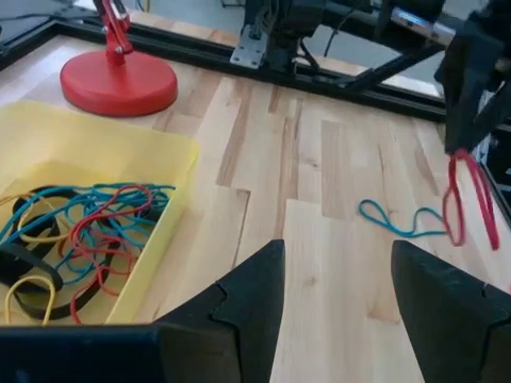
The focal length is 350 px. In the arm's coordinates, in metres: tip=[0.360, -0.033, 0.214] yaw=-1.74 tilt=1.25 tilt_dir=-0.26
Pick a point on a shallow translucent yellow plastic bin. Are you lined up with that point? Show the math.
Shallow translucent yellow plastic bin: at (39, 144)
Where the gripper would land if lowered vertically: below the image
Offset right in the image ≈ -0.261 m
Offset up in the image ≈ 0.244 m
Image right, in the arm's axes = (cos(yaw), sin(yaw)) = (cos(-1.74), sin(-1.74)) = (-0.168, -0.986)
Image up, in the arm's axes = (-sin(yaw), cos(yaw)) = (0.986, -0.168)
Move = offset right × image right + offset up × image up = -0.261 × (-0.168, -0.986) + 0.244 × (0.986, -0.168) = (0.284, 0.216) m
Goal = tip + move = (0.360, -0.033) + (0.284, 0.216) = (0.644, 0.183) m
Distance to move = √(0.284² + 0.216²) = 0.357 m
Lined up (within 0.02 m)? 0.357 ≥ 0.02, so no
